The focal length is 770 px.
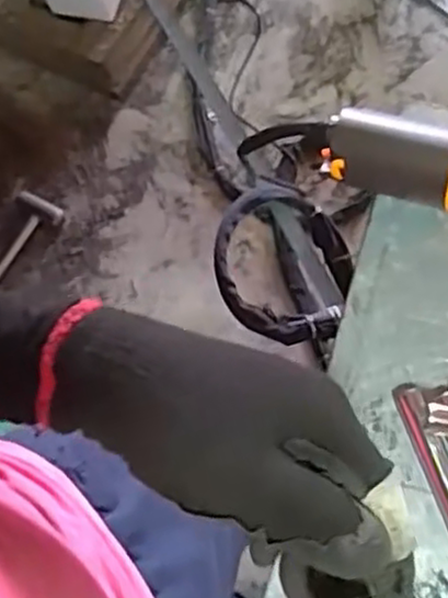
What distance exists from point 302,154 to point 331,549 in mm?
1342

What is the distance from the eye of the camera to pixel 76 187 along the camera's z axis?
1.666 m

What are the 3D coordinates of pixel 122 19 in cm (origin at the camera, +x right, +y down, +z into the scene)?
(-20.2, -57.2, 162.1)

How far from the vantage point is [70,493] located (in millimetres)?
482

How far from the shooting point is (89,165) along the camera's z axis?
1658 millimetres

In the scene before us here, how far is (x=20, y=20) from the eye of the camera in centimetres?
172.3

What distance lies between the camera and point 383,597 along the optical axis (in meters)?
0.320

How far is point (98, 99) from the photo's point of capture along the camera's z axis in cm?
167.4

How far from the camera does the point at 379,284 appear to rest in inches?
21.47

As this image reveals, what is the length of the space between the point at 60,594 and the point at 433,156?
35.5 centimetres

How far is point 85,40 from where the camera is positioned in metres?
1.651

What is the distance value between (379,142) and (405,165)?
2.4cm

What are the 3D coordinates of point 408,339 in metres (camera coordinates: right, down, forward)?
(0.131, 0.029, 0.529)

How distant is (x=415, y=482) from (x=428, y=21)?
4.555 feet

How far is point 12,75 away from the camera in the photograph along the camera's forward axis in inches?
68.38

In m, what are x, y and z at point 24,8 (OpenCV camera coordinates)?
(-0.416, -0.618, 1.712)
